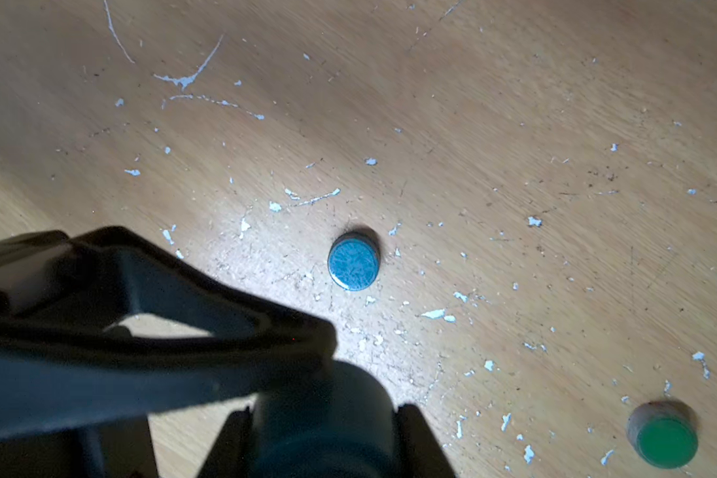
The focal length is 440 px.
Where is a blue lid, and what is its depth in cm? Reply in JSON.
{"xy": [351, 257], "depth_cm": 27.6}
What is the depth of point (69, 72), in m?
0.31
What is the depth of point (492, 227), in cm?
26.9
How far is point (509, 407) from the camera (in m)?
0.28
